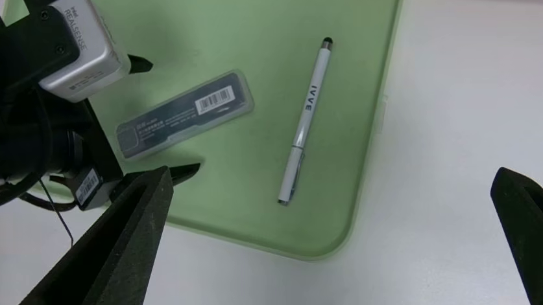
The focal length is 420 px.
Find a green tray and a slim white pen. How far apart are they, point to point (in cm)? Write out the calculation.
Green tray: at (214, 18), depth ≈ 37.1 cm
Slim white pen: at (312, 96), depth ≈ 33.9 cm
Offset across the image ≈ 11.5 cm
Depth offset = 37.1 - 33.9 = 3.2 cm
Straight-line distance = sqrt(offset across the image^2 + depth offset^2) = sqrt(11.5^2 + 3.2^2) = 11.9 cm
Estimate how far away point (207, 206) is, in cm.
36.1
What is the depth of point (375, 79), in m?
0.334
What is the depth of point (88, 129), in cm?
27.2
